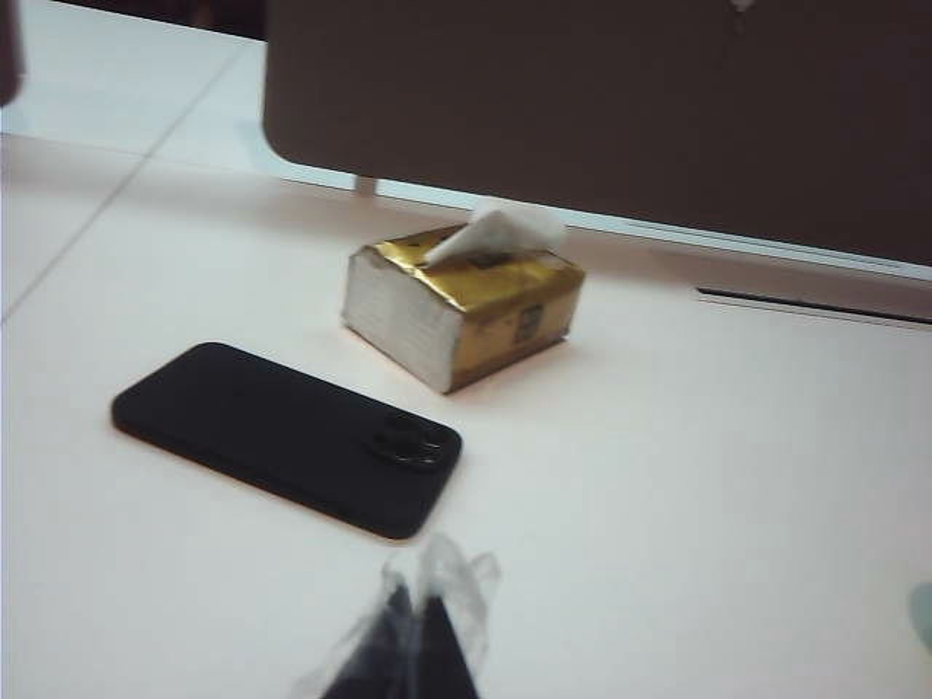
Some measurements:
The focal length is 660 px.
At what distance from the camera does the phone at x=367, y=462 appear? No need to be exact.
32 cm
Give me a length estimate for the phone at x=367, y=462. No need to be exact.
16 cm
